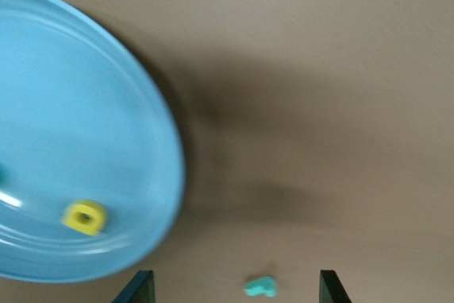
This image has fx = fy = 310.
> how much further forward from the jaw tips to the blue plate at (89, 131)
Roughly is fine. Tell me briefly.
About 0.05 metres, forward only.
> Could you tell me how far to the left or right the blue plate is from the fingers? Roughly is fine. Tell me briefly.
Close to 0.10 metres to the left.
> Need the vertical delta between the gripper's pointing axis and the blue plate in end-effector coordinates. Roughly is fine. Answer in a sentence.
The blue plate is 0.08 metres up.
